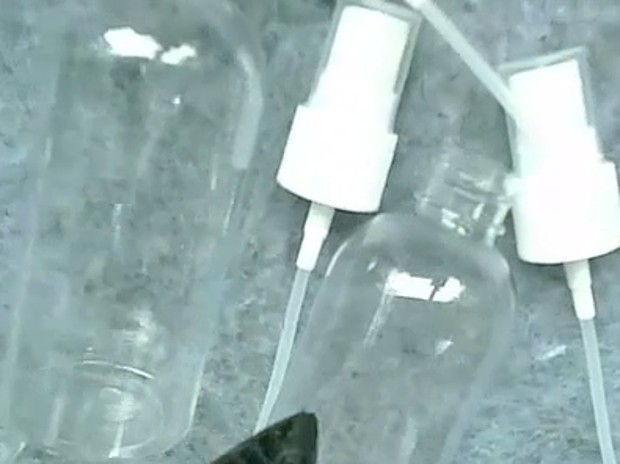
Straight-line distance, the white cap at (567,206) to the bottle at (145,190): 9.6 cm.
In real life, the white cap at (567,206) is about 4.0 cm long.
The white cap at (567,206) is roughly 1.8 cm across.
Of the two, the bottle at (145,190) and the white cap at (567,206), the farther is the bottle.
